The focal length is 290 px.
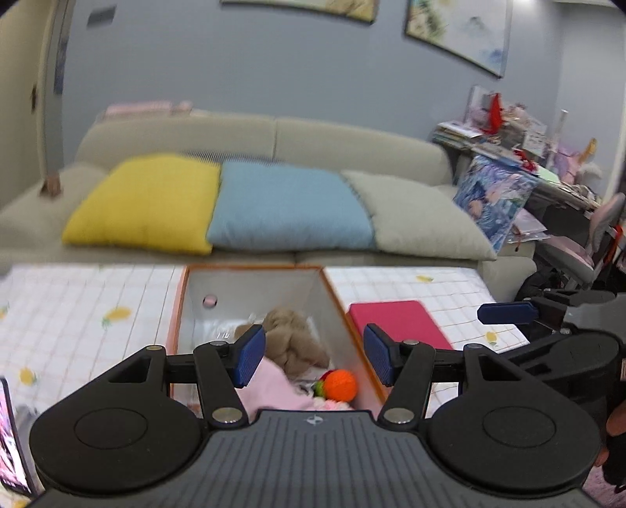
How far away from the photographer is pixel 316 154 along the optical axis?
127.0 centimetres

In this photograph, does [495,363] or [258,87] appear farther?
[258,87]

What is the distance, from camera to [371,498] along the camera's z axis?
1.45 inches

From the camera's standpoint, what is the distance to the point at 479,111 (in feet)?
4.71

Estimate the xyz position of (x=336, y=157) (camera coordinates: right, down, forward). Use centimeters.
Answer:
(10.5, -48.2, 129.4)

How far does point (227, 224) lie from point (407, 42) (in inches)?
56.83

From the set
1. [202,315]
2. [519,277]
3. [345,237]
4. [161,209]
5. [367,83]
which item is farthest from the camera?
[367,83]

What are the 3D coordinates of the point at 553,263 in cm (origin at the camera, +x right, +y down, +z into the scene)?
(131.3, 1.7, 120.2)

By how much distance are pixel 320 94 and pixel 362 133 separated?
0.973ft

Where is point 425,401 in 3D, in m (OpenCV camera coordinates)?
(0.029, 0.036, 0.065)

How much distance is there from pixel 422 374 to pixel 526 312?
0.509 feet

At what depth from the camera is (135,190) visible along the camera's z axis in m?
0.65

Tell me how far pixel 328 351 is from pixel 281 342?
13.2cm

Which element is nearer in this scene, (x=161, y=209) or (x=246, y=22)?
(x=161, y=209)

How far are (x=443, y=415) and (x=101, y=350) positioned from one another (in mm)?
492

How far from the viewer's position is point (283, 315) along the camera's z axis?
1.265 ft

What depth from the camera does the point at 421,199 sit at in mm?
887

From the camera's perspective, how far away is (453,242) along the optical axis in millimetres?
764

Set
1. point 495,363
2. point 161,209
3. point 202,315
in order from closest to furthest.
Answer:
1. point 495,363
2. point 202,315
3. point 161,209

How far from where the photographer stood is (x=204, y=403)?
0.210ft

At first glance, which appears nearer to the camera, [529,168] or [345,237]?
[345,237]

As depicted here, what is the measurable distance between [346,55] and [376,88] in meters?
0.25

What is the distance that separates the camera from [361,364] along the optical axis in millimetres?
317
